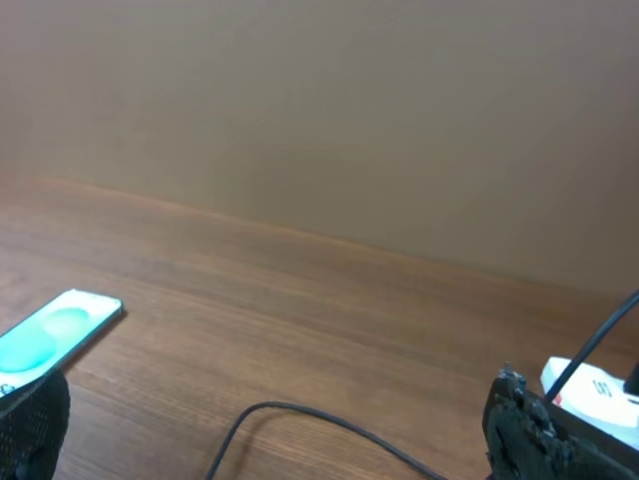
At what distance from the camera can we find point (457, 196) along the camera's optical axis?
59.6cm

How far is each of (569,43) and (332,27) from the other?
269 millimetres

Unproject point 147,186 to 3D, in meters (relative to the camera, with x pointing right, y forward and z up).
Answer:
(-0.289, 0.698, 0.090)

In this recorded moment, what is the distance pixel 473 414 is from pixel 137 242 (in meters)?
0.44

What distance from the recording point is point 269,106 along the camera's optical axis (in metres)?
0.60

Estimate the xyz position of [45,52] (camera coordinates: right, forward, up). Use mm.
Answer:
(-436, 644, 299)

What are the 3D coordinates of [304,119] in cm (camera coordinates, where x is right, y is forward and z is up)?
(-2.2, 59.9, 16.7)

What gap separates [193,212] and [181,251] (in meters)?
0.14

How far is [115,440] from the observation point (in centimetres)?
28.5

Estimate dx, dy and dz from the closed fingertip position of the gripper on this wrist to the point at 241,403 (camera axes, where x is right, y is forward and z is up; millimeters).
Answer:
(-52, 240, -94)

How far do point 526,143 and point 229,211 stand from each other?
423 mm

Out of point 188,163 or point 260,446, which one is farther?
point 188,163

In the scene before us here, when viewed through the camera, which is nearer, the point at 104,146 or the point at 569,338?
the point at 569,338

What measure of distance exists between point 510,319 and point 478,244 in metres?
0.13

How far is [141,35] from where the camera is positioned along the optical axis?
0.60 m

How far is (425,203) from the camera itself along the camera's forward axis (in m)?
0.61

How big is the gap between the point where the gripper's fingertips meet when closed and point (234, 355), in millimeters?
304

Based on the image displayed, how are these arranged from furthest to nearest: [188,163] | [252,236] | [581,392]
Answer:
[188,163], [252,236], [581,392]

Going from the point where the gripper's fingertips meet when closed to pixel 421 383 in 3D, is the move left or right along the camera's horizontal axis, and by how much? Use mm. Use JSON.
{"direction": "right", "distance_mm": 98}

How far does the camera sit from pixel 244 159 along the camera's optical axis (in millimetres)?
641

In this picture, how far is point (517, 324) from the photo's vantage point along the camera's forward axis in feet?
1.65

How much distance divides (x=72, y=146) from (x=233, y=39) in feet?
1.15

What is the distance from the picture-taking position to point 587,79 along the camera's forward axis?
1.685 feet

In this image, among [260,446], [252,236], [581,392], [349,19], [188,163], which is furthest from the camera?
[188,163]

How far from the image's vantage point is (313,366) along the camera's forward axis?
38.7 cm

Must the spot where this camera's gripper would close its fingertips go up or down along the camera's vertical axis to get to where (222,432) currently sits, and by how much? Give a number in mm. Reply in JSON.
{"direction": "down", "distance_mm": 105}

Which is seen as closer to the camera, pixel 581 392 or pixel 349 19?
pixel 581 392
